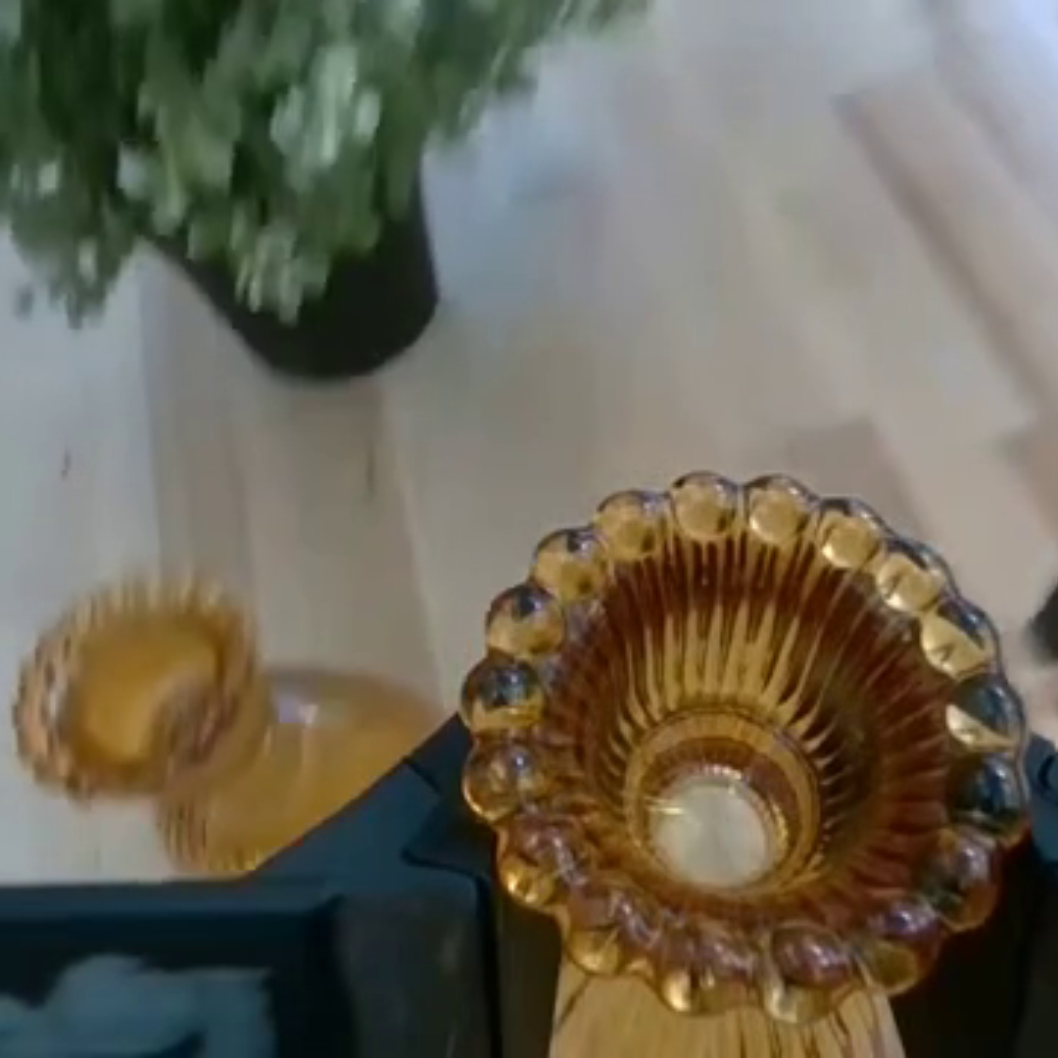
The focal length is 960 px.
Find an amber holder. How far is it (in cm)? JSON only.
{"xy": [745, 715], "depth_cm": 8.3}
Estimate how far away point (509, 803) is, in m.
0.065
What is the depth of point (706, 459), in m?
0.270
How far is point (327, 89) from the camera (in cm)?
15.4
